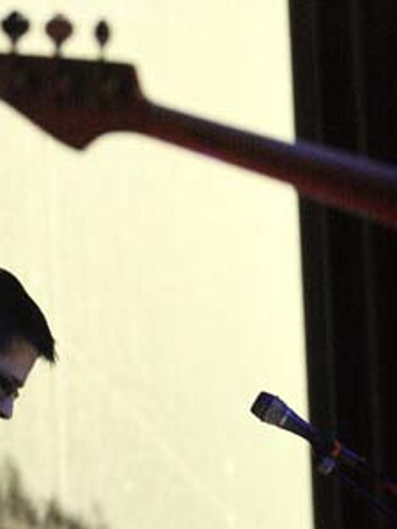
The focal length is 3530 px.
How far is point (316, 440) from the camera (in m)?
6.05
